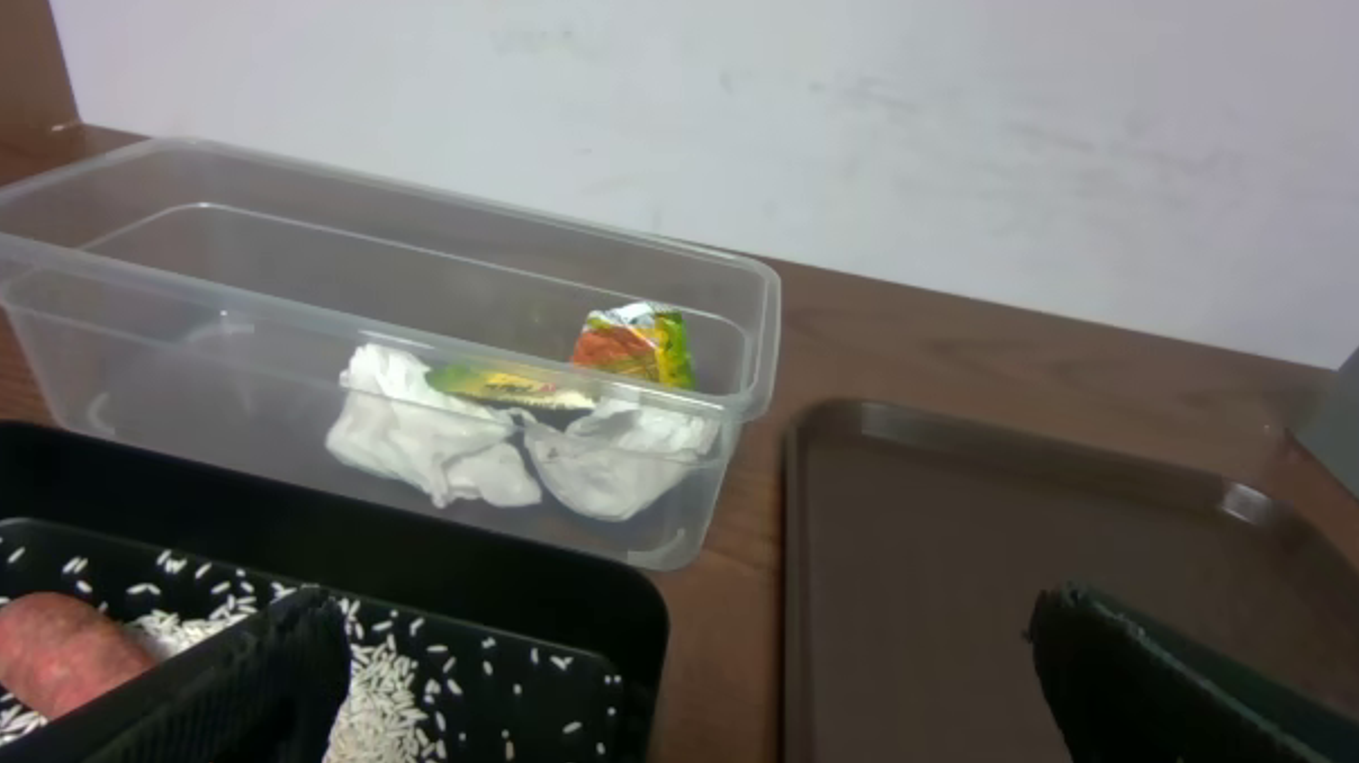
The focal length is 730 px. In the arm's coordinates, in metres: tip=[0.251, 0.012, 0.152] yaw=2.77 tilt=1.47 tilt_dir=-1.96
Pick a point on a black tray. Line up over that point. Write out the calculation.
Black tray: at (75, 496)
Spot straight below the gripper: below the image
Offset right in the image ≈ -0.204 m
Offset up in the image ≈ 0.138 m
Image right, in the arm's axes = (cos(yaw), sin(yaw)) = (cos(2.77), sin(2.77)) = (-0.932, 0.363)
Image up, in the arm's axes = (-sin(yaw), cos(yaw)) = (-0.363, -0.932)
Move = offset right * image right + offset up * image up = -0.204 * (-0.932, 0.363) + 0.138 * (-0.363, -0.932) = (0.140, -0.203) m
New position = tip + move = (0.251, 0.012) + (0.140, -0.203) = (0.391, -0.191) m
Length of the move = sqrt(0.140^2 + (-0.203)^2) = 0.247 m
Lined up before moving (within 0.02 m)? 0.247 >= 0.02, so no
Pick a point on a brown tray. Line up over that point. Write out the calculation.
Brown tray: at (948, 512)
Spot straight below the gripper: below the image
Offset right in the image ≈ 0.168 m
Offset up in the image ≈ 0.219 m
Image right, in the arm's axes = (cos(yaw), sin(yaw)) = (cos(2.77), sin(2.77)) = (-0.932, 0.363)
Image up, in the arm's axes = (-sin(yaw), cos(yaw)) = (-0.363, -0.932)
Move = offset right * image right + offset up * image up = 0.168 * (-0.932, 0.363) + 0.219 * (-0.363, -0.932) = (-0.236, -0.143) m
New position = tip + move = (0.251, 0.012) + (-0.236, -0.143) = (0.015, -0.131) m
Length of the move = sqrt((-0.236)^2 + (-0.143)^2) = 0.276 m
Lined up before moving (within 0.02 m)? 0.276 >= 0.02, so no
